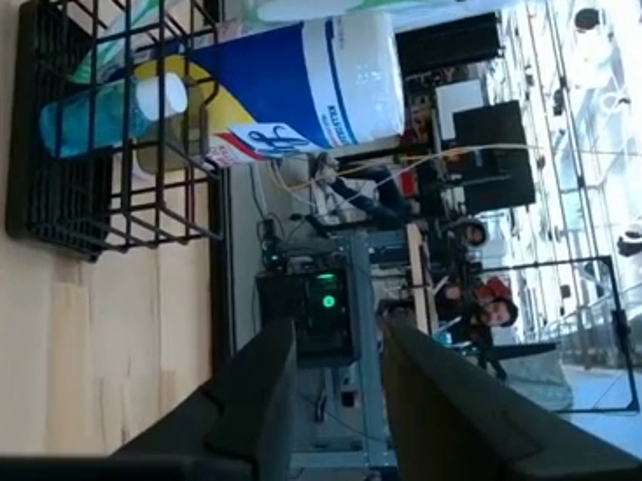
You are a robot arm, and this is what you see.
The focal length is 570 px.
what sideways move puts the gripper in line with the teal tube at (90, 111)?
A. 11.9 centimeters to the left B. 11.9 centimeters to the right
A
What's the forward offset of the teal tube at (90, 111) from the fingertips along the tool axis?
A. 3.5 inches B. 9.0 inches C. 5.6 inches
B
